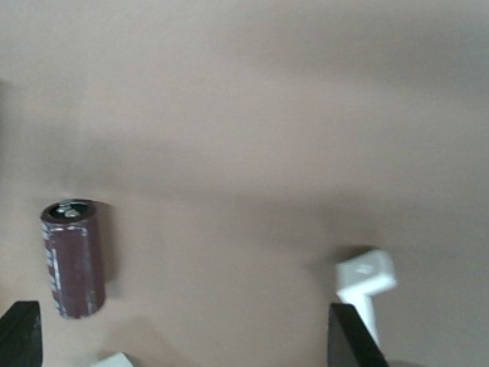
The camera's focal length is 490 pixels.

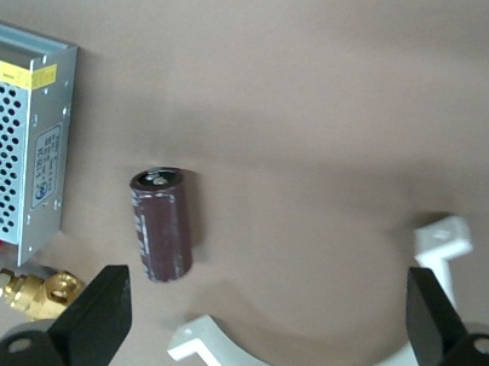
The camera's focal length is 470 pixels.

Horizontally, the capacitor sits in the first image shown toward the left.
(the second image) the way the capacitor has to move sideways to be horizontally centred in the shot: right.
